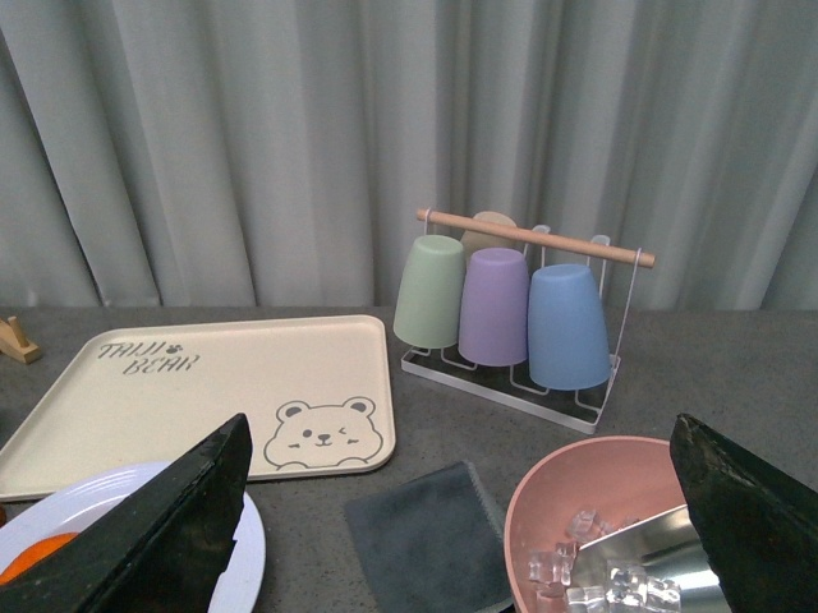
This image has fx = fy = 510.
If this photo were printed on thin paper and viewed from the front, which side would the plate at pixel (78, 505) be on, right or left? left
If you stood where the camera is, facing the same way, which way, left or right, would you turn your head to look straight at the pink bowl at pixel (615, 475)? right
